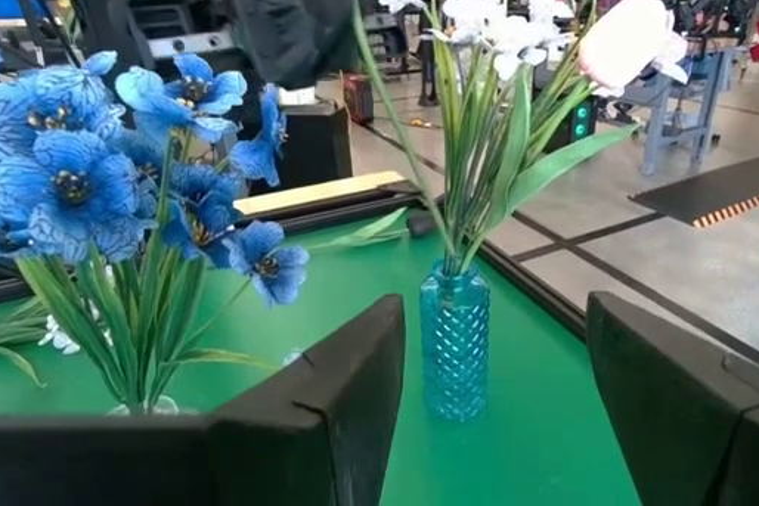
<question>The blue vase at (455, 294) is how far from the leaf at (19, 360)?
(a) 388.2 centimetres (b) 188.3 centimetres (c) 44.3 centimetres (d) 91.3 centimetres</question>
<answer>c</answer>
